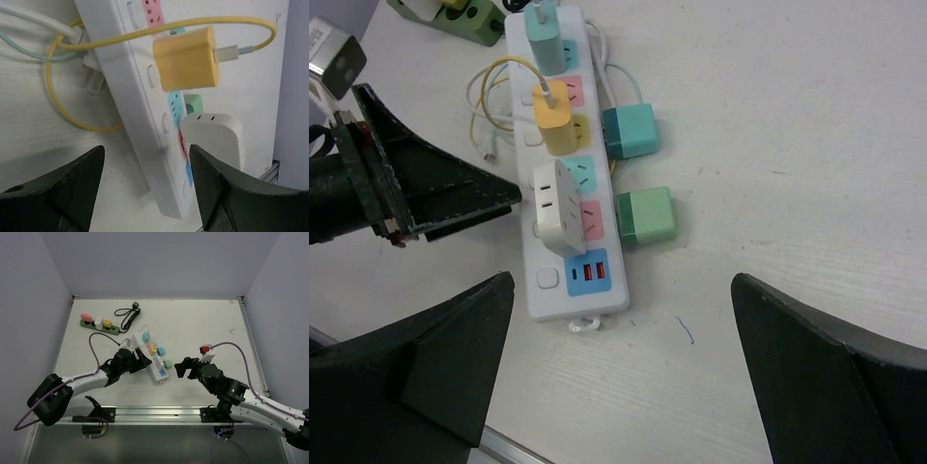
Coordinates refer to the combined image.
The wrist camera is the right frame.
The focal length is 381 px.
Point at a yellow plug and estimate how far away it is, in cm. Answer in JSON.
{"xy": [554, 116], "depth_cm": 28.7}
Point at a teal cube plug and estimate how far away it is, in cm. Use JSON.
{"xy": [629, 130], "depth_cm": 32.7}
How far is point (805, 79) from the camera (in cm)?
31.1
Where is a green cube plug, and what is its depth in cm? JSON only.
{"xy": [645, 214], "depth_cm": 30.2}
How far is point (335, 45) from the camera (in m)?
0.252
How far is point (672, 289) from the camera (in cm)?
30.9
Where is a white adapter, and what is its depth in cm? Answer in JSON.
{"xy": [556, 205], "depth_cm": 24.8}
